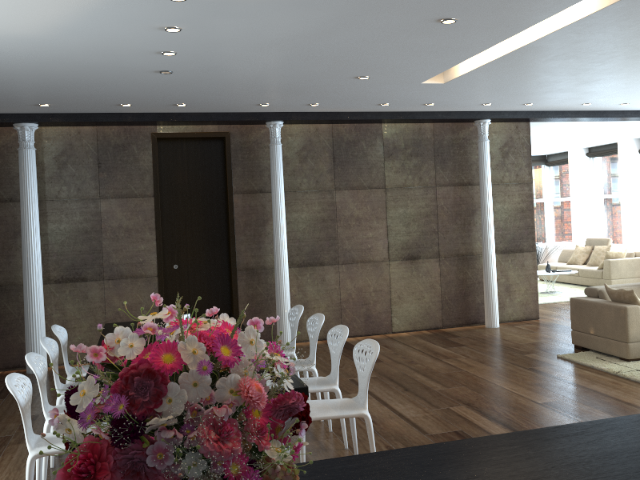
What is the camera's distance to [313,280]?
374 inches

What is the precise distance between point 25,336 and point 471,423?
17.9ft

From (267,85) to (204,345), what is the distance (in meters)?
5.91

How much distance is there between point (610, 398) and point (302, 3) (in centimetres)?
410

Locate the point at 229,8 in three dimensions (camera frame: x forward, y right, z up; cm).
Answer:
(449, -58, 147)

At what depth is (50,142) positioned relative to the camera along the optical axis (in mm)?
8678

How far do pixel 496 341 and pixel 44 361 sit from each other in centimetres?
566

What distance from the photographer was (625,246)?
15.0 meters

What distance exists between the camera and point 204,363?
4.59 ft

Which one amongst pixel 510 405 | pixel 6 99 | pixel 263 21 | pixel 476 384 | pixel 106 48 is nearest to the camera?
pixel 263 21

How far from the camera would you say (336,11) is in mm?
4646

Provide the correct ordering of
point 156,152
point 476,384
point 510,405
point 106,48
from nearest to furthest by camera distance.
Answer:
point 106,48
point 510,405
point 476,384
point 156,152

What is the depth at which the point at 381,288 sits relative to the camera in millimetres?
9738

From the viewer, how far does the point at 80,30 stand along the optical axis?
4879mm

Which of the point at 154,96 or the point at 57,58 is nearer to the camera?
the point at 57,58

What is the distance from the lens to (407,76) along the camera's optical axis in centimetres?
694

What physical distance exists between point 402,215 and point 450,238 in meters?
0.80

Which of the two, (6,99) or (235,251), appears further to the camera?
(235,251)

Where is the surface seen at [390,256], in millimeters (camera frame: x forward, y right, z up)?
(9755, 965, -224)

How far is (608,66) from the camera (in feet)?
22.5

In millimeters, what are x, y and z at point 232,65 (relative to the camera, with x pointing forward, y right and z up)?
(6129, -758, 1515)

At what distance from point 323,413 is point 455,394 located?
2371mm

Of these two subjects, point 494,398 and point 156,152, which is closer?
point 494,398
